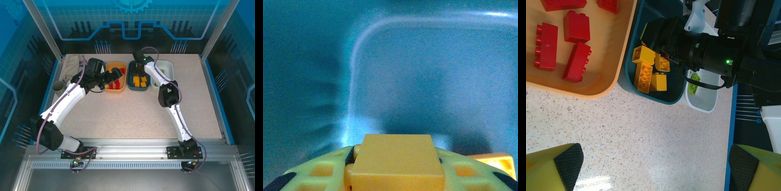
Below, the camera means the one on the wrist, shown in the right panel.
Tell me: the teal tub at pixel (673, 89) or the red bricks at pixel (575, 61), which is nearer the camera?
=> The red bricks
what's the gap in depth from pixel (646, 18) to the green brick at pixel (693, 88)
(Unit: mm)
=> 104 mm
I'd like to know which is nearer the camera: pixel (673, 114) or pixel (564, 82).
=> Pixel (564, 82)
